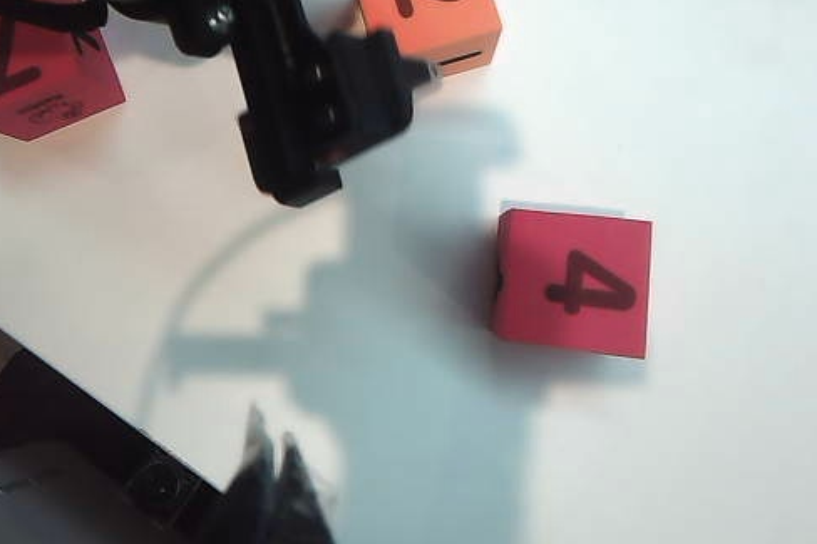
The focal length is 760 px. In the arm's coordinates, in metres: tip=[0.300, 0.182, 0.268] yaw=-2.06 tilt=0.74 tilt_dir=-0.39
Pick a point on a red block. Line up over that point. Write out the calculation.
Red block: pixel (25, 79)
Spot straight below the gripper: (379, 355)
Error right in the image: about -0.141 m
Error up in the image: about 0.108 m
Image right, in the arm's axes = (cos(yaw), sin(yaw)) = (cos(-2.06), sin(-2.06)) = (-0.470, -0.883)
Image up, in the arm's axes = (-sin(yaw), cos(yaw)) = (0.883, -0.470)
Move = error right * image right + error up * image up = -0.141 * (-0.470, -0.883) + 0.108 * (0.883, -0.470) = (0.162, 0.074) m
Target = tip + move = (0.300, 0.182) + (0.162, 0.074) = (0.462, 0.256) m
Length of the move = sqrt(0.162^2 + 0.074^2) = 0.178 m
Lined up to begin with (within 0.02 m)? 0.178 >= 0.02, so no
